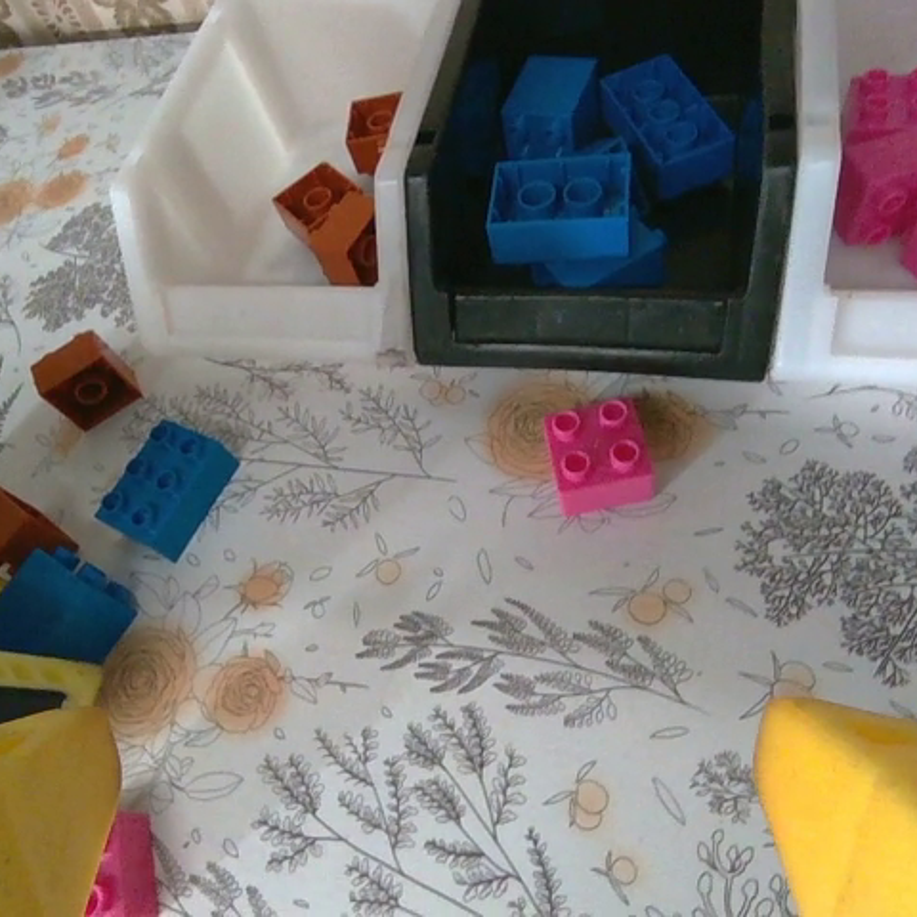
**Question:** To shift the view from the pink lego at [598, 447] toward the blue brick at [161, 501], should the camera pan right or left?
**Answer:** left

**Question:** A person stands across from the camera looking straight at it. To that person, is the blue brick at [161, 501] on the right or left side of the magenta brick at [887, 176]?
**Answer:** right

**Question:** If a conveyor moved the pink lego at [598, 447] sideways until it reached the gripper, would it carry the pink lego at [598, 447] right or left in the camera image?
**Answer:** left

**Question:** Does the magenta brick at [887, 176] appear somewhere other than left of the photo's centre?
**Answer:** yes

